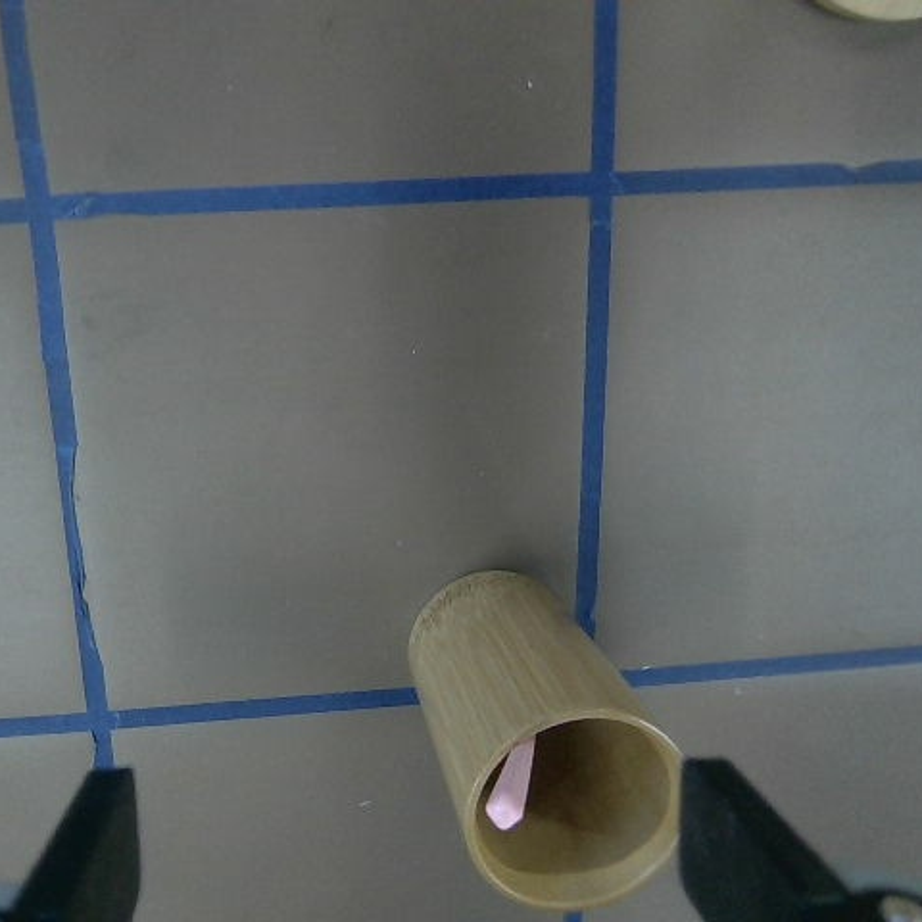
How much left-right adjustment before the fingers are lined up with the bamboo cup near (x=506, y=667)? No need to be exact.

It comes to 53mm right.

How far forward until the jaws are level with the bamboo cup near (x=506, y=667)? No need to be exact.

The bamboo cup near (x=506, y=667) is 180mm ahead.

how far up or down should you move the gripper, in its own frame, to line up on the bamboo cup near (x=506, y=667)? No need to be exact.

It's 38mm down in the gripper's frame.

